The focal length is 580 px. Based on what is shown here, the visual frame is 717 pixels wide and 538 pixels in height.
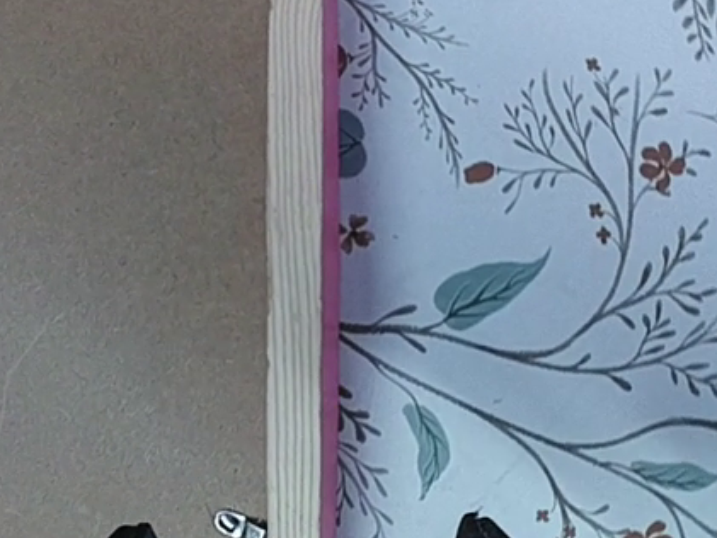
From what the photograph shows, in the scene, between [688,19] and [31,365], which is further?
[31,365]

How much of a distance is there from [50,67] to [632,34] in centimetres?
18.3

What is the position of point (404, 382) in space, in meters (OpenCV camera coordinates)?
(0.013, 0.031, 0.155)

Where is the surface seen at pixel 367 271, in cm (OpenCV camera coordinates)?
(0.2, 0.1, 15.7)

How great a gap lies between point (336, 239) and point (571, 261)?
0.06 meters

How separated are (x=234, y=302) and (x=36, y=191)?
0.08 meters

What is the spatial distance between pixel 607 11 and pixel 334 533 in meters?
0.17

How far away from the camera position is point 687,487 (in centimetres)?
14.0

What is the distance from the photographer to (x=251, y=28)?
0.510 feet

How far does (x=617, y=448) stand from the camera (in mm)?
144

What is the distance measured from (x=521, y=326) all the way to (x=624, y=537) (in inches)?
2.76

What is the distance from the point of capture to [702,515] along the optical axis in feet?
0.46

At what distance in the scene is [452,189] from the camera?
15.2cm

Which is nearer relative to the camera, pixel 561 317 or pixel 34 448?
pixel 561 317

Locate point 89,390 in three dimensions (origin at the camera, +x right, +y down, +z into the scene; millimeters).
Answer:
(-83, 38, 164)

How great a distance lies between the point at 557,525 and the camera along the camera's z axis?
0.482 ft

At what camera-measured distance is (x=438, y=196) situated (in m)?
0.15

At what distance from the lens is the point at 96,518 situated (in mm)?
163

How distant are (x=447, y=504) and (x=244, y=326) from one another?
0.248 feet

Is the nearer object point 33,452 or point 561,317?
point 561,317

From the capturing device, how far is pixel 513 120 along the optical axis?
14.9 centimetres
